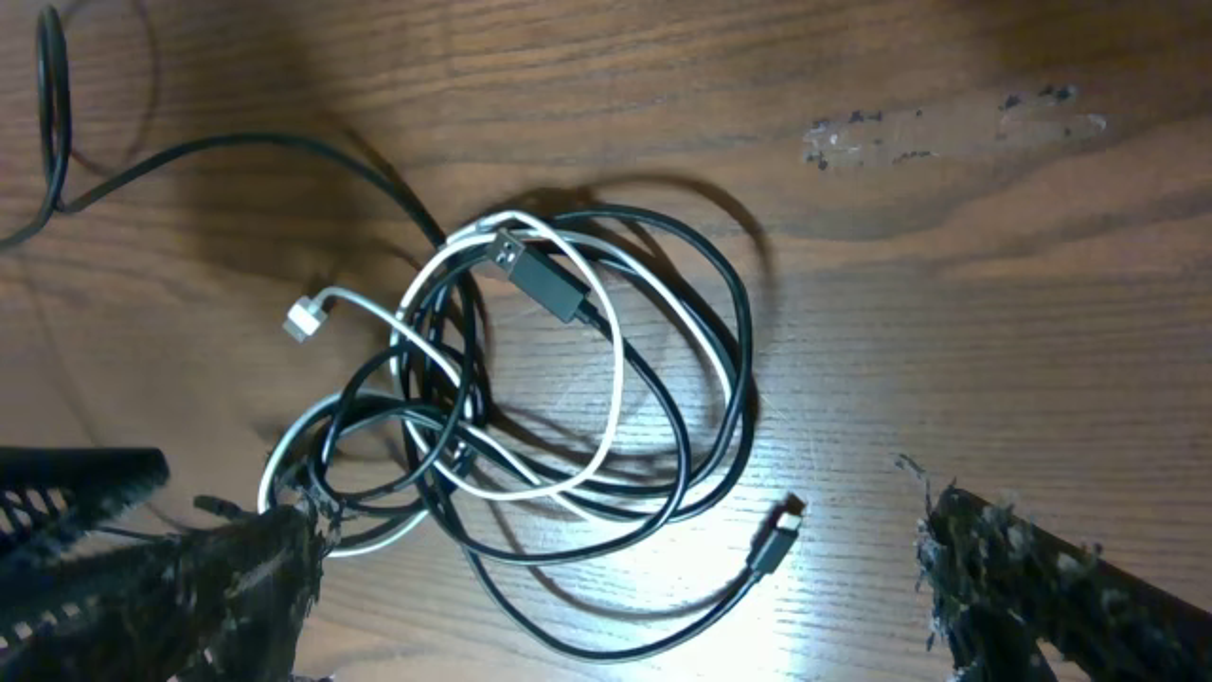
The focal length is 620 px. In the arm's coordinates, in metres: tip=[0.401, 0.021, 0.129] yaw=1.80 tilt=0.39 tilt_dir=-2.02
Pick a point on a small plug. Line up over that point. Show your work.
Small plug: pixel (305, 319)
Going straight down, the gripper lands at: (717, 370)
Offset right in the image: about -0.182 m
Offset up in the image: about 0.009 m
Image right, in the arm's axes = (cos(yaw), sin(yaw)) = (cos(1.80), sin(1.80)) = (-0.227, 0.974)
Image up, in the arm's axes = (-sin(yaw), cos(yaw)) = (-0.974, -0.227)
Move = offset right * image right + offset up * image up = -0.182 * (-0.227, 0.974) + 0.009 * (-0.974, -0.227) = (0.033, -0.179) m
Target = tip + move = (0.401, 0.021) + (0.033, -0.179) = (0.434, -0.158) m
Length of the move = sqrt(0.033^2 + (-0.179)^2) = 0.182 m
Lined up before the move (within 0.02 m)? 0.182 >= 0.02, so no
